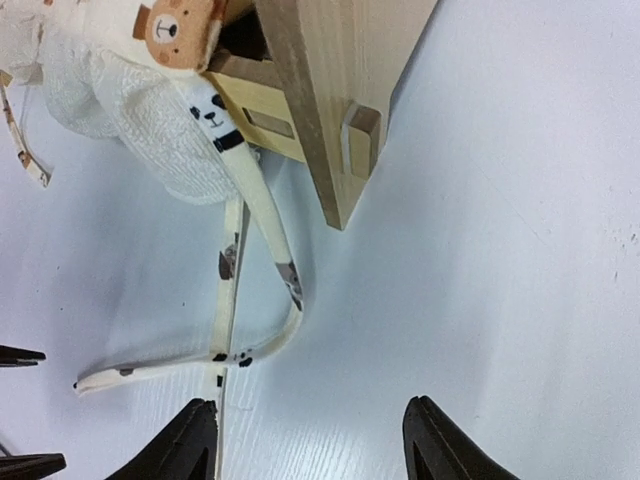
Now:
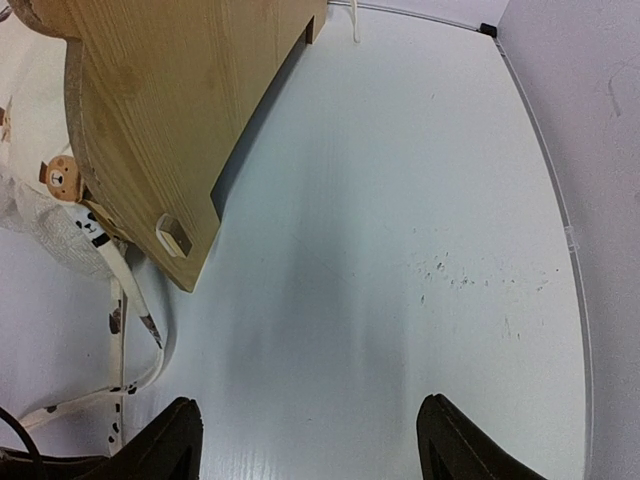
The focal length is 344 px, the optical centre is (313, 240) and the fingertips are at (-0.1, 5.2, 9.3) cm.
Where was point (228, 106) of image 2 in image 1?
out of view
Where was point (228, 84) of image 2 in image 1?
out of view
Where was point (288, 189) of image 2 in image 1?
[471, 110]
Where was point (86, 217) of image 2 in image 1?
[209, 101]
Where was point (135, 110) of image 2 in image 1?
out of view
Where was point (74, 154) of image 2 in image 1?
out of view
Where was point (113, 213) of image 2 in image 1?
[295, 74]
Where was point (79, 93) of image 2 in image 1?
out of view
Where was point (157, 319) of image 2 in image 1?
[298, 268]
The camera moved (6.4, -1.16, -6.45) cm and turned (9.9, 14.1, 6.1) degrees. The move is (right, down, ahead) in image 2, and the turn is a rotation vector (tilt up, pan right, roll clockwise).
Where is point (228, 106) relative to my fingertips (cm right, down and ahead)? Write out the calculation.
Match in image 1: out of view, so can't triangulate
Estimated depth ≈ 21.8 cm
Right of the camera ≈ -5.8 cm
Down from the camera ≈ -9.2 cm
Offset = (right, down, depth) - fingertips = (-5.8, -9.2, 21.8) - (-0.1, 5.2, 9.3) = (-5.7, -14.4, 12.5) cm
Between the fingers? no
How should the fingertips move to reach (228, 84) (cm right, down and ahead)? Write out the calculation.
Match in image 1: out of view, so can't triangulate
Estimated depth ≈ 20.7 cm
Right of the camera ≈ -5.6 cm
Down from the camera ≈ -10.3 cm
Offset = (right, down, depth) - fingertips = (-5.6, -10.3, 20.7) - (-0.1, 5.2, 9.3) = (-5.5, -15.5, 11.4) cm
Between the fingers? no
